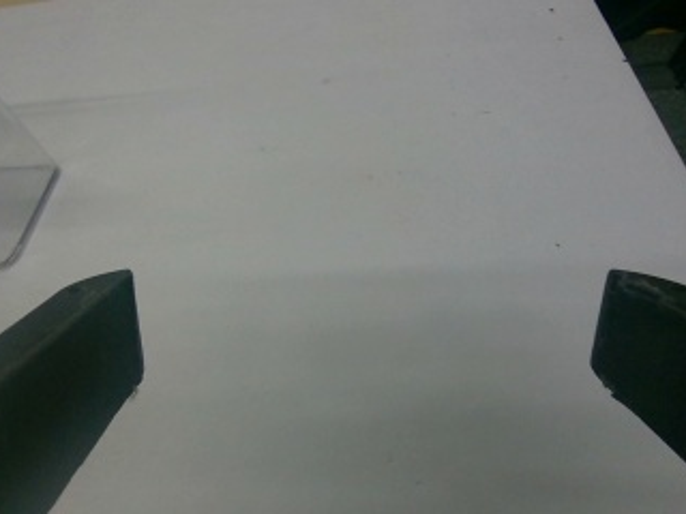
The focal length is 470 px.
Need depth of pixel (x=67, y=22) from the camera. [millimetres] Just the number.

296

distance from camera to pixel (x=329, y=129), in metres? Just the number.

0.212

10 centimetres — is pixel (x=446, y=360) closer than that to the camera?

No.

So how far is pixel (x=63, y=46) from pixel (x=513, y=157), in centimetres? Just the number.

27.5

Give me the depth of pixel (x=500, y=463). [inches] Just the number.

5.2

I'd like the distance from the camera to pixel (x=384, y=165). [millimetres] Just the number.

197

